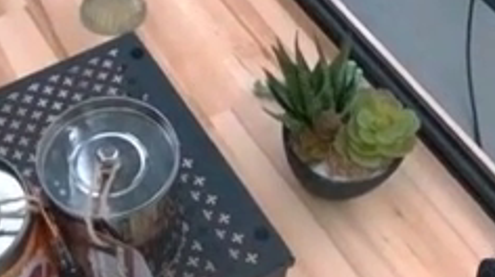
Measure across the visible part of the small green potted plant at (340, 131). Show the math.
Real size ≈ 12.4 cm
Endpoints: (278, 69), (386, 177)
Size in the image = √((386 - 278)² + (177 - 69)²) = 153 px
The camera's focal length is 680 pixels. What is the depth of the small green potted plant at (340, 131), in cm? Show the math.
Distance = focal length · real size / size in the image = 680 · 12.4 / 153 = 55.1 cm
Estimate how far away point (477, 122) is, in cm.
173.2
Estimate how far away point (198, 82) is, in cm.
67.1
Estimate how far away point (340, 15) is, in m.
0.692
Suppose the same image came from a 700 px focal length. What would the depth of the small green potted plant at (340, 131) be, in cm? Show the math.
Distance = focal length · real size / size in the image = 700 · 12.4 / 153 = 56.7 cm
